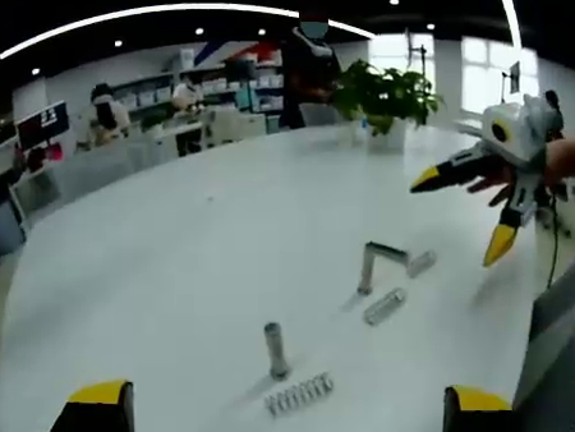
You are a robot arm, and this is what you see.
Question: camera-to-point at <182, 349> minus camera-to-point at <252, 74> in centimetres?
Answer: -353

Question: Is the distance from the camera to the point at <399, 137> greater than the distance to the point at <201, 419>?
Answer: yes

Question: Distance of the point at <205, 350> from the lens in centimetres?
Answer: 22

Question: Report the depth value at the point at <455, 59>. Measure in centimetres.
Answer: 335

